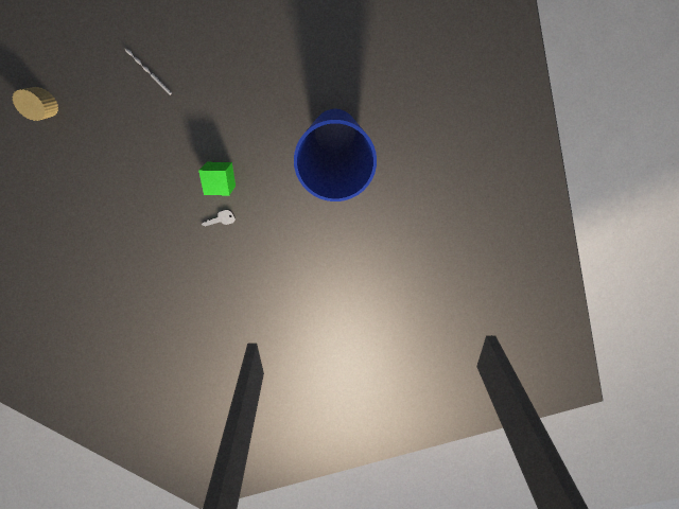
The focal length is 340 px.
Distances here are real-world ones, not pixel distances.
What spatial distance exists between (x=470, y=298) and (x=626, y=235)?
4.576 feet

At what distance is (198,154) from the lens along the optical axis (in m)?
0.413

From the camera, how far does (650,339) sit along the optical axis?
1.834m

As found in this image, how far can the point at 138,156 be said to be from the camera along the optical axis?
0.414 m

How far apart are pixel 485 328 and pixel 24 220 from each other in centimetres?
71.9

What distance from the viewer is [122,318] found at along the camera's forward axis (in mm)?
563

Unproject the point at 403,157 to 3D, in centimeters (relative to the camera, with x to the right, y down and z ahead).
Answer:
(8.0, -12.1, 41.8)

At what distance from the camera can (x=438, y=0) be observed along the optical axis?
33.2cm

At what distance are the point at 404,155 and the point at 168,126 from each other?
0.285 metres

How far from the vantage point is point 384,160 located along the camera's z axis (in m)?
0.420

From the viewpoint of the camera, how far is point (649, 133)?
1.225 metres

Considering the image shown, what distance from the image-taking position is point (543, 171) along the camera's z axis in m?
0.430

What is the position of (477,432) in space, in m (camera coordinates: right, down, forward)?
(0.318, 0.408, 0.771)

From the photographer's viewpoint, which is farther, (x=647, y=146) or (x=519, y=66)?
(x=647, y=146)

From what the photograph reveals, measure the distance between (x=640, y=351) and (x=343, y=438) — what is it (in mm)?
2015

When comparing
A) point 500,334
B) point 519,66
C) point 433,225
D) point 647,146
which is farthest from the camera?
point 647,146
